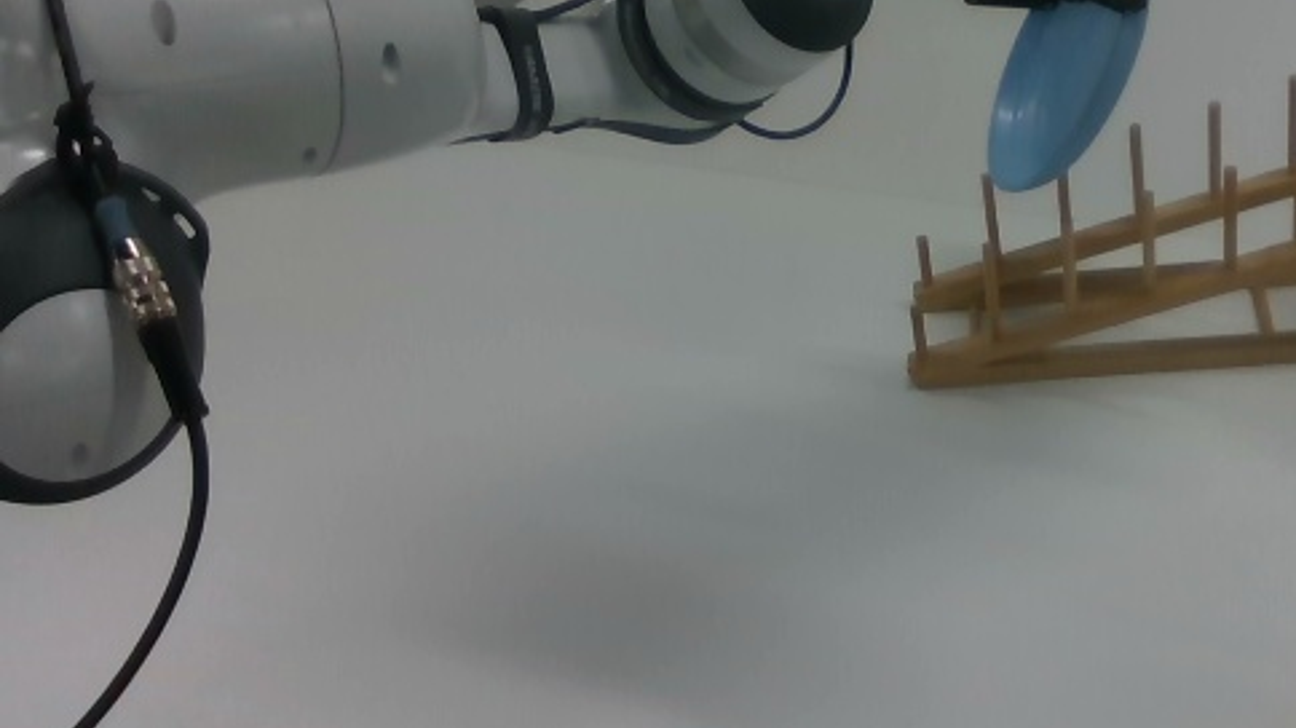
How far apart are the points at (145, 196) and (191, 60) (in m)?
0.055
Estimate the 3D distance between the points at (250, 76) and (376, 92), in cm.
5.0
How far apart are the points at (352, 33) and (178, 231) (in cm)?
10.3
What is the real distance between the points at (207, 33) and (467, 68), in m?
0.110
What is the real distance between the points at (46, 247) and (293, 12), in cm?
13.2
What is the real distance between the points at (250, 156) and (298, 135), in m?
0.020
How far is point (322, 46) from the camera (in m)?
0.620
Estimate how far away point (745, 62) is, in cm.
81.3
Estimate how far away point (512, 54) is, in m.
0.808
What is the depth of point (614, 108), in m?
0.857
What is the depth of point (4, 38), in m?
0.579
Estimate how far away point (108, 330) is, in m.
0.536
